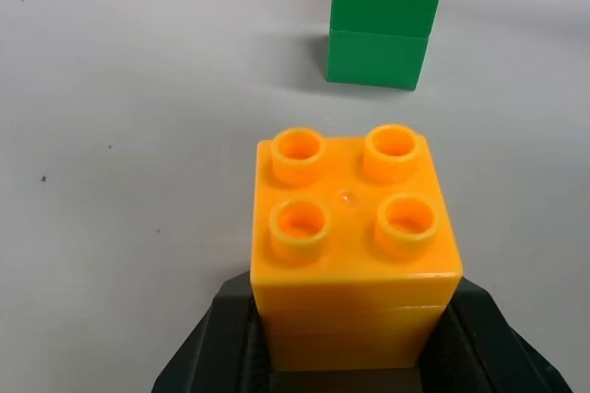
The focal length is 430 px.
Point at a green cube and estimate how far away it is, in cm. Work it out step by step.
Pixel: (362, 58)
Edge pixels: (327, 55), (421, 63)
Size in pixels = √((421 - 327)² + (63 - 55)²) = 94 px
Physical size ≈ 2.9 cm
Distance = focal length × physical size / size in pixels = 430 × 2.9 / 94 = 13.3 cm
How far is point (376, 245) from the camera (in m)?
0.070
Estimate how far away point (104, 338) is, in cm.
9.0
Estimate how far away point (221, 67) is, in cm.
14.7
